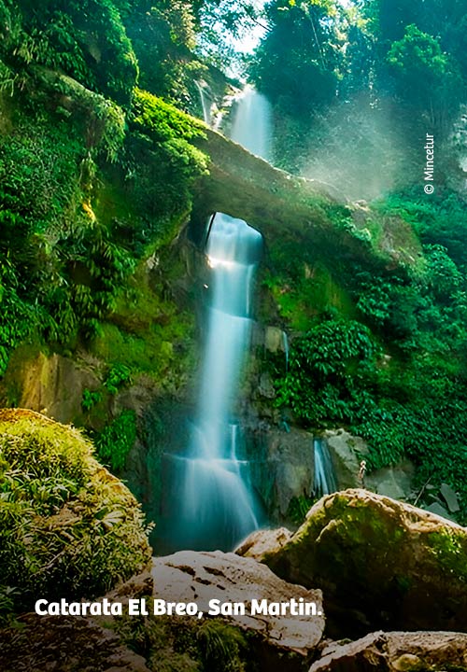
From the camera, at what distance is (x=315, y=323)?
11695 mm

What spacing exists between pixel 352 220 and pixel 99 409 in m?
8.69

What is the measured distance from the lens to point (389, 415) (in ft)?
35.1

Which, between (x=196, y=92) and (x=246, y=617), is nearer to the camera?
(x=246, y=617)

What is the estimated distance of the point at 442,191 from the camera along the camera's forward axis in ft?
58.1

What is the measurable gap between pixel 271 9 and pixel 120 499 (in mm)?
23958

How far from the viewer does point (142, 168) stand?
9.70 meters

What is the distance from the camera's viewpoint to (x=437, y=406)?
1113cm

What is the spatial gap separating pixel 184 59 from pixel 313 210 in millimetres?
8956

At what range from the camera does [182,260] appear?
1147cm

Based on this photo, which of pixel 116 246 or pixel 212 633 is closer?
pixel 212 633

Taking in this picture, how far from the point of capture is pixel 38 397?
5.85m

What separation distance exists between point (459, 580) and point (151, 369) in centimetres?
656

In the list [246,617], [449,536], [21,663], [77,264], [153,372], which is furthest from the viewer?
[153,372]

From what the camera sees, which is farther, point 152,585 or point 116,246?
point 116,246

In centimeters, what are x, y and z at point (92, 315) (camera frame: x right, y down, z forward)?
(-254, -36, 756)

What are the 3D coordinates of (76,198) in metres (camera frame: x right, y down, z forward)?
(-2.51, -2.20, 6.69)

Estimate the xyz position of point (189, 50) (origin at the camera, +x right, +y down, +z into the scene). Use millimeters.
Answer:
(-1607, -10336, 15180)

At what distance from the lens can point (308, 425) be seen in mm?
10055

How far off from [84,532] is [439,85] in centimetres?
2315

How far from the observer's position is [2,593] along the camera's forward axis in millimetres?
2236

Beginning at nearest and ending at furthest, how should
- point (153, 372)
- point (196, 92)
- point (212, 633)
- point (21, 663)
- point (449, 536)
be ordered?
point (21, 663)
point (212, 633)
point (449, 536)
point (153, 372)
point (196, 92)

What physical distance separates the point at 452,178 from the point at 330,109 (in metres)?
6.83
